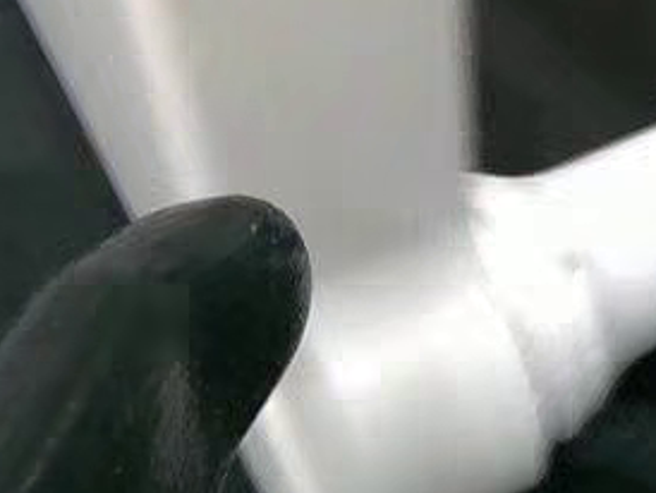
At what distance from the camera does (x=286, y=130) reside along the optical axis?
0.119 meters

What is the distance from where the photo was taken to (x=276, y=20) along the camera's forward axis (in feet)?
0.359

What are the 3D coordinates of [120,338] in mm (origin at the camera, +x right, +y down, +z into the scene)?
(-14, 6, 73)

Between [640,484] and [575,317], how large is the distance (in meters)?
0.037

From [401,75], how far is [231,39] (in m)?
0.022

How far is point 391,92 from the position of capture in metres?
0.121

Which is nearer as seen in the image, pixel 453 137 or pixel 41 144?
pixel 453 137

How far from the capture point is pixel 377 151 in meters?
0.125

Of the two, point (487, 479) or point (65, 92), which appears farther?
point (65, 92)

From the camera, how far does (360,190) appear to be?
0.127 meters

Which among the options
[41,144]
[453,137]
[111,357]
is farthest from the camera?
[41,144]

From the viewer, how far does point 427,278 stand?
0.141 m

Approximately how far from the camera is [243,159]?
11.9 cm

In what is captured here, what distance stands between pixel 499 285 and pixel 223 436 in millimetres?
69

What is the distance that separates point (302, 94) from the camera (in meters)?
0.117

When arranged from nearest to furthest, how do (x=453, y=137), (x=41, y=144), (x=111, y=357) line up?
(x=111, y=357) → (x=453, y=137) → (x=41, y=144)

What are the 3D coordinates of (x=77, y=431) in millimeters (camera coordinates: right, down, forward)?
(-15, 11, 66)

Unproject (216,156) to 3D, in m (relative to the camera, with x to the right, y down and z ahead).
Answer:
(-0.013, -0.011, 0.118)

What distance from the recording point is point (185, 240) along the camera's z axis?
0.285 ft

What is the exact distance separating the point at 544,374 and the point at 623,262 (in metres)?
0.023
